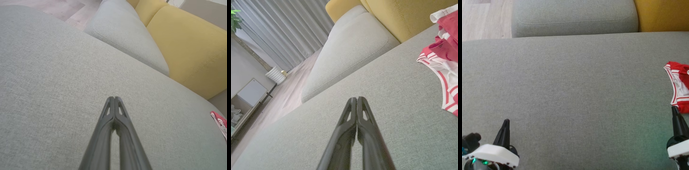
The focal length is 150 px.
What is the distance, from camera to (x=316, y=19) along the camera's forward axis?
3.648m

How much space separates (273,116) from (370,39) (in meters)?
1.779

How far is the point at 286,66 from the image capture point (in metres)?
4.304

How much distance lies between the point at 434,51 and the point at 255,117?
297.6 centimetres

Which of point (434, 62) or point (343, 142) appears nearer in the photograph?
point (343, 142)

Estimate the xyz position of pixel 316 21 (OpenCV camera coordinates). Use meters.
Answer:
(-0.669, -1.535, 3.662)

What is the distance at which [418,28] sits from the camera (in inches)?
20.08

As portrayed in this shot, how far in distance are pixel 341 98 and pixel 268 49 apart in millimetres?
4309

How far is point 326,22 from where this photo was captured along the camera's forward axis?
12.019 feet

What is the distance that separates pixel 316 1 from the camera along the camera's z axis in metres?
3.457

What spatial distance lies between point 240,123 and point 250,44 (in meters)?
2.214

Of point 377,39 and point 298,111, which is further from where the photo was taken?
point 377,39

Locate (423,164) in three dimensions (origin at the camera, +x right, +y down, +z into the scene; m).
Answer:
(0.092, 0.093, 0.163)

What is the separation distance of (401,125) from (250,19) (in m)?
4.496

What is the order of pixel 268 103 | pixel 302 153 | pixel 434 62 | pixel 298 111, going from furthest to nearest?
pixel 268 103
pixel 298 111
pixel 302 153
pixel 434 62

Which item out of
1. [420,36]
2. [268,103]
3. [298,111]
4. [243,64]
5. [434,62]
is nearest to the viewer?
[434,62]

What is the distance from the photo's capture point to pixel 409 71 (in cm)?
29.2

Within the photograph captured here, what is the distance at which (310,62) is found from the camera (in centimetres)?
329.9

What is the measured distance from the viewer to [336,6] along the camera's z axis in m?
2.675

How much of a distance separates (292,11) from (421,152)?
406.9 centimetres

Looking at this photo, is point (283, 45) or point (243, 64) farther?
point (283, 45)

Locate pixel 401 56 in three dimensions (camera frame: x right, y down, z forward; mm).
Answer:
(141, -71, 359)

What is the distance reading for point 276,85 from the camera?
12.207ft
